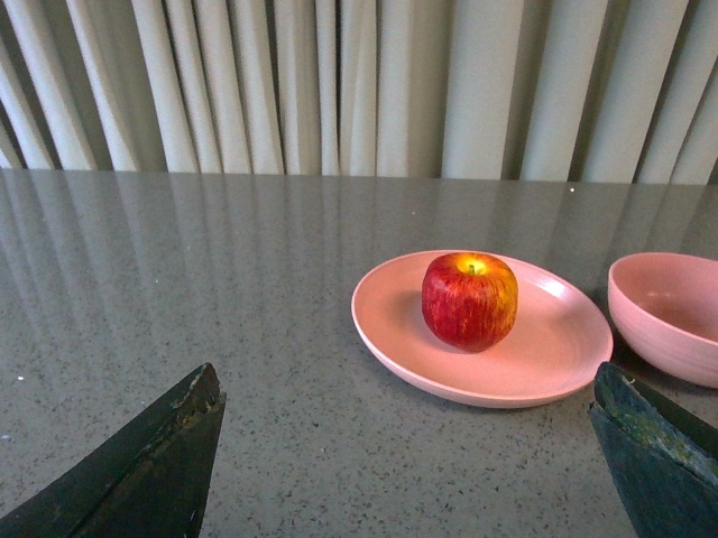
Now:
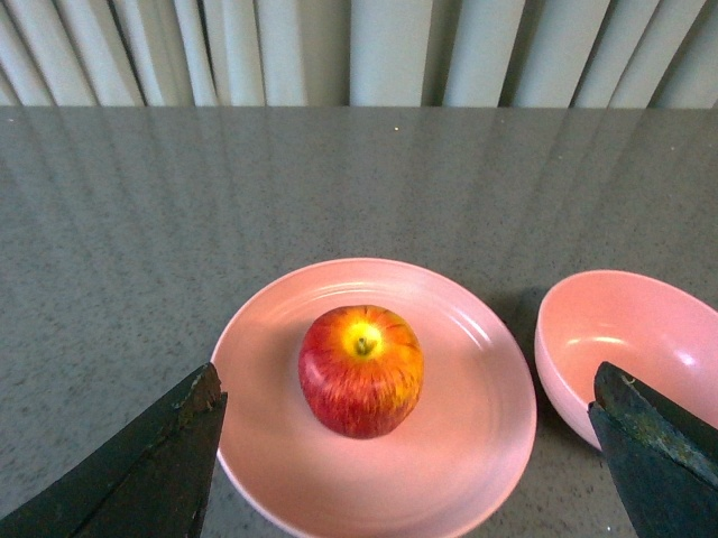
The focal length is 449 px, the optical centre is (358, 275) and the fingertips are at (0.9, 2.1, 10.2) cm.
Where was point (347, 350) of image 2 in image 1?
[461, 269]
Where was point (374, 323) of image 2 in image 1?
[479, 258]
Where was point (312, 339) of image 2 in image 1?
[435, 264]
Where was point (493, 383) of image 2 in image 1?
[575, 334]
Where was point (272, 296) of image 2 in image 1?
[394, 267]
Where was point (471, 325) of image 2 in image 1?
[554, 296]
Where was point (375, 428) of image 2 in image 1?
[482, 327]
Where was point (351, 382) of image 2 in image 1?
[466, 283]
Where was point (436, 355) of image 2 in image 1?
[526, 315]
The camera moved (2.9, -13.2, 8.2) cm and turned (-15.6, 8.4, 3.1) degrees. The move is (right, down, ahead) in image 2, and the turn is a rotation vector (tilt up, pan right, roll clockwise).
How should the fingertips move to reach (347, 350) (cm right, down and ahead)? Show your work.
Same point in image 1: (461, 269)
Lens distortion: small
Without the rotation = (461, 269) rotated by (15.6, -8.4, -3.1) degrees = (392, 141)
Shift in y = 141 - 350 = -209 px
Pixels from centre = 141 - 275 = -134 px
Depth = (focal length * move down - pixels from centre * move ahead) / shift = (449 * (-13.2) - (-134) * 8.2) / (-209) = (-5926.8 - (-1098.8)) / (-209) = -4828 / (-209) = 23.1 cm
Right of the camera = (x - centre x) * depth / focal length = (347 - 358) * 23.1 / 449 = -0.6 cm
Down from the camera = (y - centre y) * depth / focal length = (350 - 275) * 23.1 / 449 = 3.9 cm
Offset = (right, down, depth) - fingertips = (-0.6, 3.9, 23.1) - (0.9, 2.1, 10.2) = (-1.5, 1.8, 12.9) cm
If I closed now, would that point be between the fingertips? no
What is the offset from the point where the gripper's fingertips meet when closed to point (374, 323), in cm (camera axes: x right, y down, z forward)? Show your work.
Same point in image 1: (479, 258)
Lens distortion: small
Without the rotation = (479, 258) rotated by (15.6, -8.4, -3.1) degrees = (410, 128)
Shift in y = 128 - 323 = -195 px
Pixels from centre = 128 - 275 = -147 px
Depth = (focal length * move down - pixels from centre * move ahead) / shift = (449 * (-13.2) - (-147) * 8.2) / (-195) = (-5926.8 - (-1205.4)) / (-195) = -4721.4 / (-195) = 24.2 cm
Right of the camera = (x - centre x) * depth / focal length = (374 - 358) * 24.2 / 449 = 0.9 cm
Down from the camera = (y - centre y) * depth / focal length = (323 - 275) * 24.2 / 449 = 2.6 cm
Offset = (right, down, depth) - fingertips = (0.9, 2.6, 24.2) - (0.9, 2.1, 10.2) = (0.0, 0.5, 14.0) cm
If I closed now, would that point be between the fingertips? no
